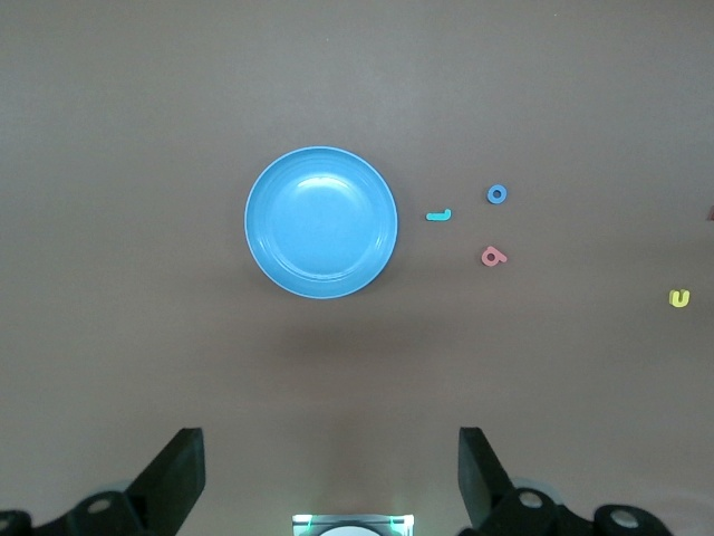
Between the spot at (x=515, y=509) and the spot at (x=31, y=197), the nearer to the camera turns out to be the spot at (x=515, y=509).
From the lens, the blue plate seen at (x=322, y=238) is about 583 millimetres away.
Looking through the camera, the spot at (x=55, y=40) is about 532 millimetres away.
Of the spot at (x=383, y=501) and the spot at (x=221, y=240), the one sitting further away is the spot at (x=383, y=501).
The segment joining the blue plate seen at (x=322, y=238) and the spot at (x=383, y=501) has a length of 426 millimetres.
